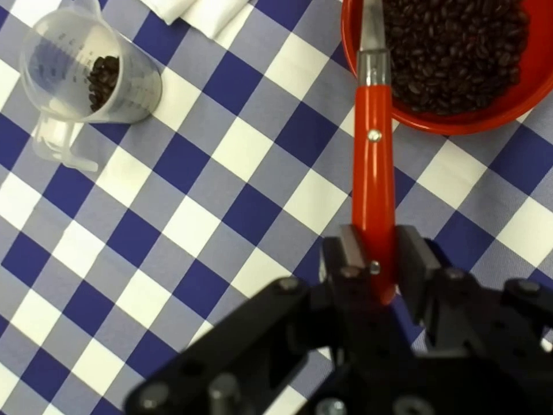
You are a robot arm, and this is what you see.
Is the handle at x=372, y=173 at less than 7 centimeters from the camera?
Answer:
no
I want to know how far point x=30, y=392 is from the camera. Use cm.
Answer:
44.9 centimeters
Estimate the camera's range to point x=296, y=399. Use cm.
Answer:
39.0 centimeters
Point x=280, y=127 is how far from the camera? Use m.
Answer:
0.375 meters
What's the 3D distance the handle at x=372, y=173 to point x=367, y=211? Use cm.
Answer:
1.5 centimeters
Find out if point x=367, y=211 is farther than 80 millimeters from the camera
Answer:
yes
